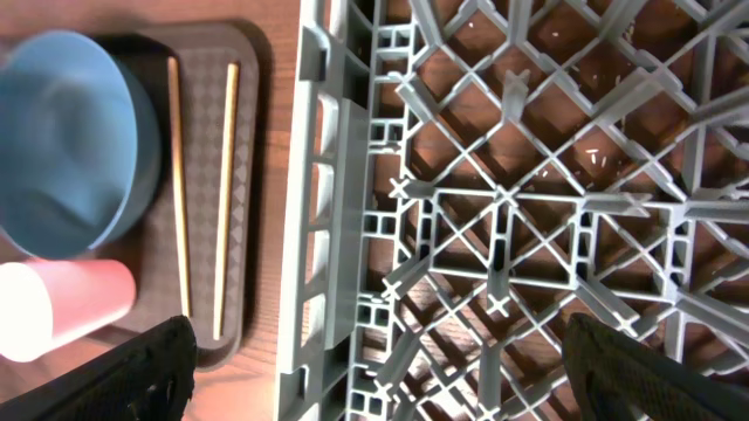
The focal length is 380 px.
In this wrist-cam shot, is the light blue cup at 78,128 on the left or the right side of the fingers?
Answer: Left
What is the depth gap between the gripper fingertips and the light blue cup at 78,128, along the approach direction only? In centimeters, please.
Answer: 31.3 cm
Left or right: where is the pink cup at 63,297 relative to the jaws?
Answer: Left
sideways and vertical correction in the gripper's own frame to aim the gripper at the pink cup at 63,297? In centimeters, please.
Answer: 24.3 cm to the left, then 11.6 cm down
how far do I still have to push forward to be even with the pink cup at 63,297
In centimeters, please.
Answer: 16.7 cm
